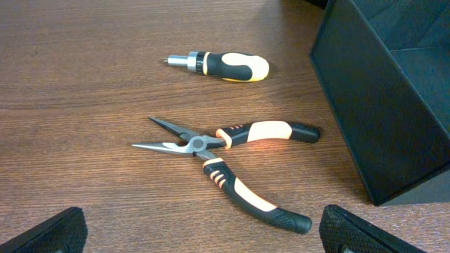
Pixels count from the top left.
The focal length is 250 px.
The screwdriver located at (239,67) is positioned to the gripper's right.
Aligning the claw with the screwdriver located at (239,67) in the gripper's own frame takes 3.5 cm to the right and 2.0 cm up.
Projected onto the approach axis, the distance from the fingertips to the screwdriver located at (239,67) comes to 18.3 cm.
